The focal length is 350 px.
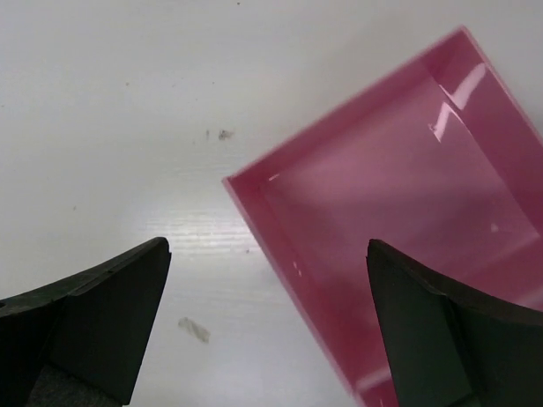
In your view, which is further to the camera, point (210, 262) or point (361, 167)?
point (210, 262)

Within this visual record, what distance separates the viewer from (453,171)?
10.28 inches

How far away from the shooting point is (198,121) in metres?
0.301

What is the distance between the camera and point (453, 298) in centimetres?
8.2

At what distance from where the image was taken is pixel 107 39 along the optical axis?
0.314m

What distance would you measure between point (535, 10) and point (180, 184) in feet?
1.005

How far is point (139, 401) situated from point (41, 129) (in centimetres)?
26.7

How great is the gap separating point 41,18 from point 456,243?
16.46 inches

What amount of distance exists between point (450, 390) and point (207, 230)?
0.242 meters

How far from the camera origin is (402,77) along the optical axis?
0.250 m

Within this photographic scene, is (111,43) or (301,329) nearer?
(301,329)

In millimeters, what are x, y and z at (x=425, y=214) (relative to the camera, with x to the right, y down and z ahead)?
(119, 9, 265)

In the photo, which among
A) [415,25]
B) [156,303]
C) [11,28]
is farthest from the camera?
[11,28]

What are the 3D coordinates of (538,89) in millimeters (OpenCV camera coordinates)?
(196, -84, 247)

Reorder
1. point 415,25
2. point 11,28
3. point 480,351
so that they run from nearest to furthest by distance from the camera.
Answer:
1. point 480,351
2. point 415,25
3. point 11,28

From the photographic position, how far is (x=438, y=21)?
10.23 inches

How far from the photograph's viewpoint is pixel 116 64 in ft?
1.028

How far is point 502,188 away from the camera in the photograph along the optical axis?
0.254 meters

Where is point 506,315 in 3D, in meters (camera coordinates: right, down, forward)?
(0.046, 0.022, 0.067)

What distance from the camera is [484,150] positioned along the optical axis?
0.255 meters

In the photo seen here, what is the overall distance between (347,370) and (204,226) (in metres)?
0.158

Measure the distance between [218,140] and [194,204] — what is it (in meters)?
0.059

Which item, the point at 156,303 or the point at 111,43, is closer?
the point at 156,303
